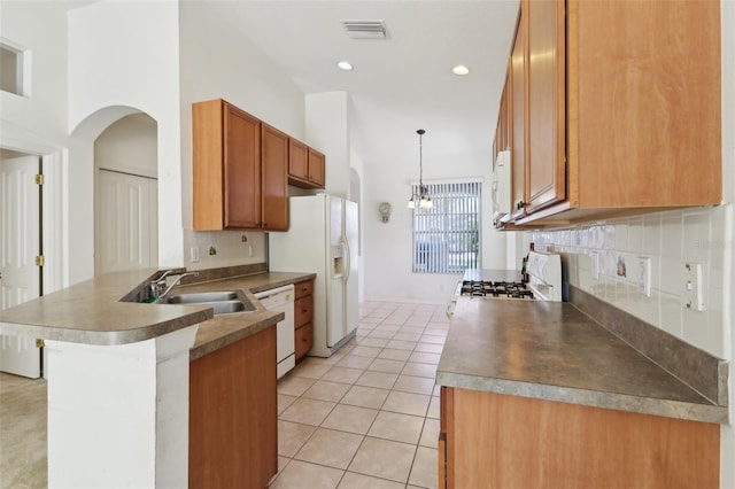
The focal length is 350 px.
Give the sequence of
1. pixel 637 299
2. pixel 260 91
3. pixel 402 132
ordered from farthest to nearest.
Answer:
pixel 402 132, pixel 260 91, pixel 637 299

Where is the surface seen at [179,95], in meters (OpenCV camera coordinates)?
(-1.44, -1.14, 2.70)

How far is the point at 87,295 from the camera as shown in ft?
4.33

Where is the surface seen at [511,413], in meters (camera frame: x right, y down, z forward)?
(0.38, 0.45, 0.94)

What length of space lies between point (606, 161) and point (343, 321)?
11.6 ft

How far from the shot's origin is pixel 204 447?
1255mm

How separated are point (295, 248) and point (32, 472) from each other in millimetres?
2506

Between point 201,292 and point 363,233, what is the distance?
16.1 ft

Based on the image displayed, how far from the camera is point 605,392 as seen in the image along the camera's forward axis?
2.77 feet

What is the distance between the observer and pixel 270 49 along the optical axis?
3.59m

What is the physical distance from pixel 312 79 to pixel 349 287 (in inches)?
98.9

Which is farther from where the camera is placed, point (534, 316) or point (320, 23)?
point (320, 23)

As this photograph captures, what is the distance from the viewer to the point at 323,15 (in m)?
2.90

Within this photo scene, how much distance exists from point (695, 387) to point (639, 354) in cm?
26

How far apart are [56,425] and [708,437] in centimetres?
154

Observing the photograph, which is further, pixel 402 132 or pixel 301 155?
pixel 402 132

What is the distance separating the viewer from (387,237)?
711 cm

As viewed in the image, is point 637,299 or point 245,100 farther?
point 245,100

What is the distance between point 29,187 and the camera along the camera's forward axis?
2.96 meters

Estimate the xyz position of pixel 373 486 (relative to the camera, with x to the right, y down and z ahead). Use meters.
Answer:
(0.03, 1.25, 1.82)

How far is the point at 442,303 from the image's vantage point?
264 inches

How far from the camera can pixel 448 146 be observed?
6.24 meters

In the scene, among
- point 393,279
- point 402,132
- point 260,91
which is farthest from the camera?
point 393,279
